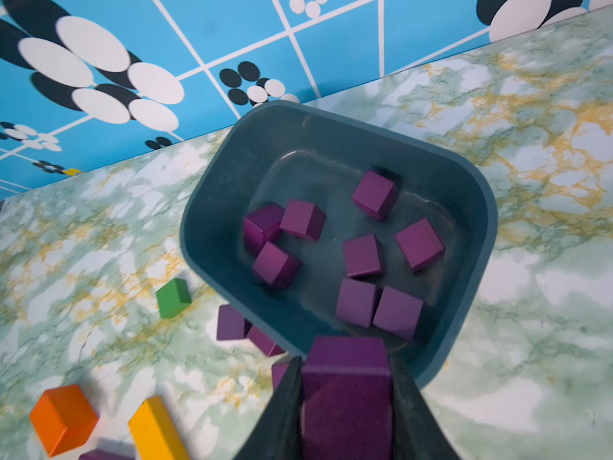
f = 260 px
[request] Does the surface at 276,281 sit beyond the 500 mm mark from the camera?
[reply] No.
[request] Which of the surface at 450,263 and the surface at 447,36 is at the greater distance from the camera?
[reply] surface at 447,36
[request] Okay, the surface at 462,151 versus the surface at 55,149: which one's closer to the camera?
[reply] surface at 462,151
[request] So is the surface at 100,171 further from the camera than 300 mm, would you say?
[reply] Yes.
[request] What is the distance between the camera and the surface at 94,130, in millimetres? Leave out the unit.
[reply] 399
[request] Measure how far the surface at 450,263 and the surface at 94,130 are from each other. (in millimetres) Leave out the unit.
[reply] 486
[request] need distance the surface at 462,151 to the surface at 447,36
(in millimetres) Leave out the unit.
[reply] 131
